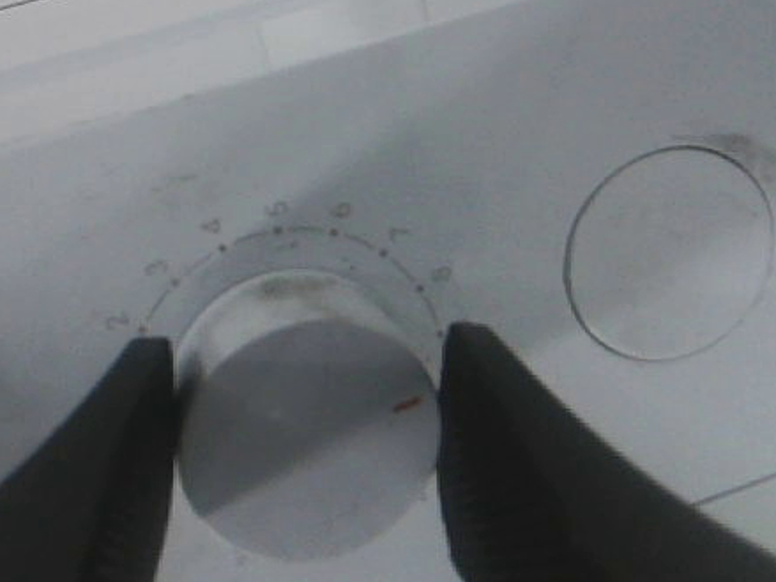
Query: Which way must you shift to be aligned with the round button at (669, 262): left or right?
Options: right | left
Result: right
Query: Along the gripper's pointing direction, would the round button at (669, 262) lie beyond a 2 inches advance?
Options: Yes | No
Result: No
